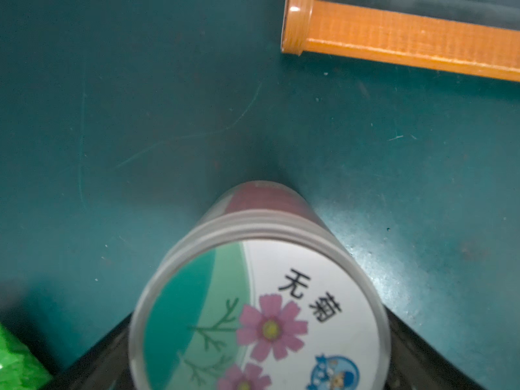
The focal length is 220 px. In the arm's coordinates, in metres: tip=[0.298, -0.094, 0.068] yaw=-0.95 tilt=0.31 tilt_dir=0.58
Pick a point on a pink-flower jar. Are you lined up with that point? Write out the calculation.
Pink-flower jar: pixel (259, 312)
Going straight down, the gripper lands at: (263, 312)
Gap right in the picture ≈ -0.002 m
Gap up in the picture ≈ 0.020 m
Picture right, in the arm's axes = (cos(yaw), sin(yaw)) = (cos(-0.95), sin(-0.95)) = (0.582, -0.813)
Picture up, in the arm's axes = (-sin(yaw), cos(yaw)) = (0.813, 0.582)
Move = gap right × picture right + gap up × picture up = -0.002 × (0.582, -0.813) + 0.020 × (0.813, 0.582) = (0.015, 0.013) m
Target = tip + move = (0.298, -0.094) + (0.015, 0.013) = (0.313, -0.081) m
Distance to move = √(0.015² + 0.013²) = 0.01985 m
Lined up (within 0.02 m)? 0.01985 < 0.02, so yes
